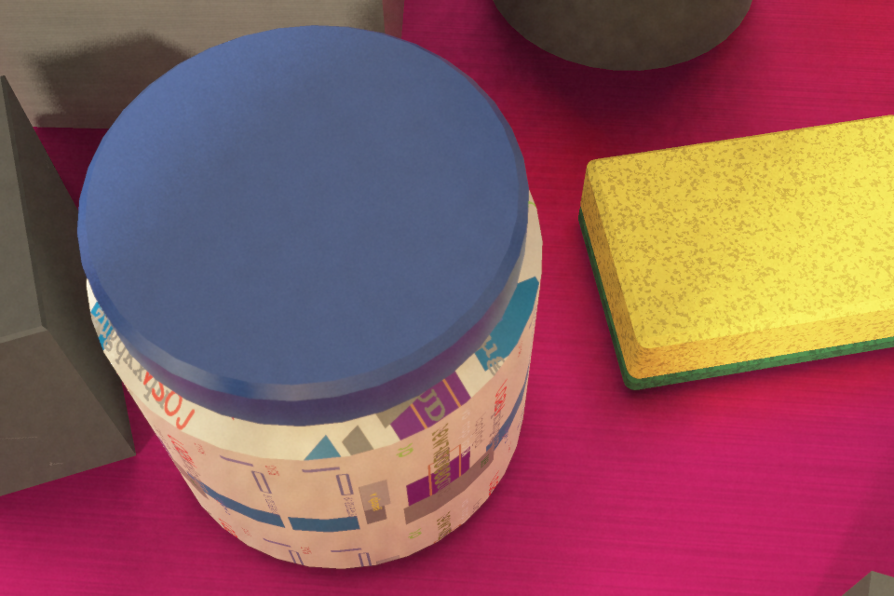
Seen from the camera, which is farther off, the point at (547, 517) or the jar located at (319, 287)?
point at (547, 517)

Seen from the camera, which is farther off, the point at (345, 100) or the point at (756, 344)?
point at (756, 344)

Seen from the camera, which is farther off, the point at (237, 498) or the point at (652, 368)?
point at (652, 368)

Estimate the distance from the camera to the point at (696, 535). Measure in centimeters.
26.7

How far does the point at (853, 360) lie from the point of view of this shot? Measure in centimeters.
29.0

